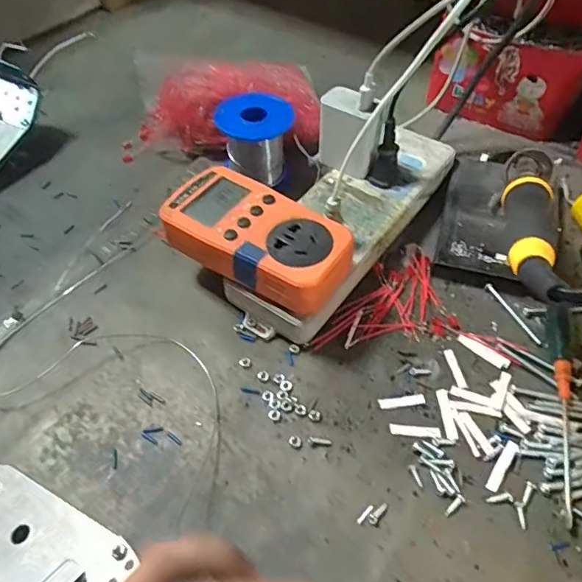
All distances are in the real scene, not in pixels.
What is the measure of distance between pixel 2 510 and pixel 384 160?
0.343m

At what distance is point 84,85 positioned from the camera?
48.7 cm

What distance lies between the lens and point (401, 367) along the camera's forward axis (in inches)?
13.27

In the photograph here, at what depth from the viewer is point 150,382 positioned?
0.336 m

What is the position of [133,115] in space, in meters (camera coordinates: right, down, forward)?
(-0.156, -0.175, 0.497)

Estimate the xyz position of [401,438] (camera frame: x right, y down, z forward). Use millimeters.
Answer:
(68, 90, 307)

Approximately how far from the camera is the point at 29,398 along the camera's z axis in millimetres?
325

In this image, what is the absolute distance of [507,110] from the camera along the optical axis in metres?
0.477

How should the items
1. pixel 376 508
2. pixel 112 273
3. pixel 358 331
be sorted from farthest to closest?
pixel 112 273
pixel 358 331
pixel 376 508

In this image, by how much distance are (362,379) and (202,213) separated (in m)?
0.155

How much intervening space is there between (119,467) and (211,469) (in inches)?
2.20

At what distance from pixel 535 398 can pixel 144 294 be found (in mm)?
282

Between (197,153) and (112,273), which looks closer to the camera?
(112,273)

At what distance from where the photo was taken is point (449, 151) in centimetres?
42.8

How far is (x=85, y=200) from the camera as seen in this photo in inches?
17.50

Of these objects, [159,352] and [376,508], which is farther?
[159,352]

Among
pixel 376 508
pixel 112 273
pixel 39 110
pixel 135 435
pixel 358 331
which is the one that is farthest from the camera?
pixel 39 110

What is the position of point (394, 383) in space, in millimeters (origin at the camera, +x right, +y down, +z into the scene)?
(68, 61, 330)

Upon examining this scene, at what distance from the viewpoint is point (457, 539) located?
27.2 cm

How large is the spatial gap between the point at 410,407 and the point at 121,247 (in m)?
0.258

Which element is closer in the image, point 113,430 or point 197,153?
point 113,430

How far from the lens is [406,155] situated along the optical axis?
424 mm

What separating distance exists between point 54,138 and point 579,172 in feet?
1.616
